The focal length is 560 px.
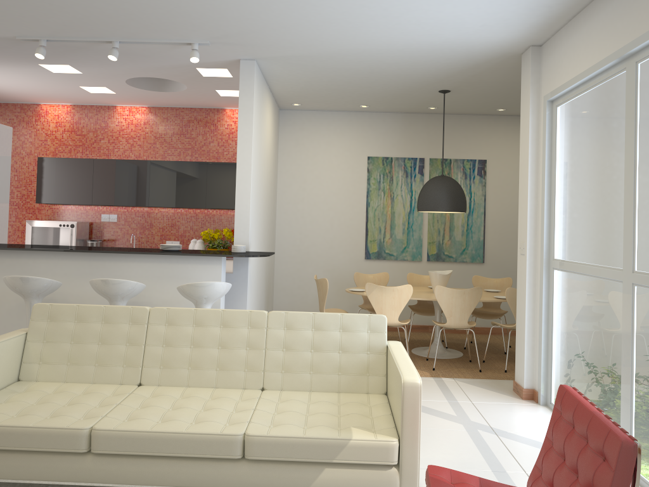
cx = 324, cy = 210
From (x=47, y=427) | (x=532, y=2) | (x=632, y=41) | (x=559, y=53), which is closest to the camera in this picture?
(x=47, y=427)

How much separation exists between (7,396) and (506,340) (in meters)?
6.28

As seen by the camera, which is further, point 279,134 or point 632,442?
point 279,134

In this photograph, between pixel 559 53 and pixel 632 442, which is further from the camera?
pixel 559 53

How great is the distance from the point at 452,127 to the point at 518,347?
393 cm

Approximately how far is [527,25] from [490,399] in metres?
3.23

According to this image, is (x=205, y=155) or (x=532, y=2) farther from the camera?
(x=205, y=155)

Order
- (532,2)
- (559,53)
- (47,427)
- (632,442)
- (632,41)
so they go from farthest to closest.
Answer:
(559,53)
(532,2)
(632,41)
(47,427)
(632,442)

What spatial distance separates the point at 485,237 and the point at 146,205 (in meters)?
4.88

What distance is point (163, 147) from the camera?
8302 millimetres

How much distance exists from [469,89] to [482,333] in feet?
11.6

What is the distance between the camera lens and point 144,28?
4965mm

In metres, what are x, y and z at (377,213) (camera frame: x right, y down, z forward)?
(0.77, 0.04, 8.19)

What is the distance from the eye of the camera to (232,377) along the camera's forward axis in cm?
357

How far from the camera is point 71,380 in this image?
141 inches

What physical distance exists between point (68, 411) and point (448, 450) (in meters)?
2.41

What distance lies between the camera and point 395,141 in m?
8.23

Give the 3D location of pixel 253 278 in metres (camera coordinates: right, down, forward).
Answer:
(-0.77, 0.74, 6.10)

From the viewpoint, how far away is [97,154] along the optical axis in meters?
8.32

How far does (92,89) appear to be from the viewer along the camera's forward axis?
739 centimetres

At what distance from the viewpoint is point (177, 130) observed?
8309mm

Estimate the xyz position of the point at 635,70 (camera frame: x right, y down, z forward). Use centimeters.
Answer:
(197, -89, 356)

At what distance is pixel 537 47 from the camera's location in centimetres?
510
